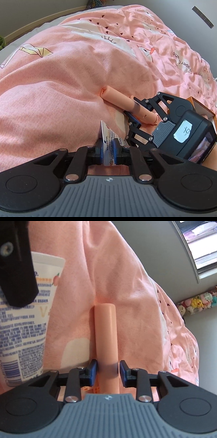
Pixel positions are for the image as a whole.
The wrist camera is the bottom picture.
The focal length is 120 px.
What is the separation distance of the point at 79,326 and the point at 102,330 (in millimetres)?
27

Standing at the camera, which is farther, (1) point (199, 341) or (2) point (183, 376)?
(1) point (199, 341)

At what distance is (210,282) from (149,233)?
50.58 inches

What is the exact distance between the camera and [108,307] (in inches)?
4.95

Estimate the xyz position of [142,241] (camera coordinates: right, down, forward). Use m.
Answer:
(0.330, -0.862, 0.959)

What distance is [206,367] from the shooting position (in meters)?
1.40

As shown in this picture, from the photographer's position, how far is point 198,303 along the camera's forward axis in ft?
5.14

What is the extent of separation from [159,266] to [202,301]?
0.96 m

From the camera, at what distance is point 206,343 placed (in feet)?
4.94

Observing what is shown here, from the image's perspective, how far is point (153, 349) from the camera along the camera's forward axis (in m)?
0.21

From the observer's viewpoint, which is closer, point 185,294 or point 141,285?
point 141,285

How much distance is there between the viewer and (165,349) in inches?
10.73

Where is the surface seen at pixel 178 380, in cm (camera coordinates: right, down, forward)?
(4.9, 3.5, 7.1)

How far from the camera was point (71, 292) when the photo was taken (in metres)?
0.09

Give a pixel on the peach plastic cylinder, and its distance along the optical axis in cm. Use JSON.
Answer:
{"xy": [106, 338], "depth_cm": 12.5}

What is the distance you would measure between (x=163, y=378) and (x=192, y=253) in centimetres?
212.7

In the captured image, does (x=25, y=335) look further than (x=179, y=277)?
No

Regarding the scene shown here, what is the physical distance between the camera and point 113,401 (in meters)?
0.05
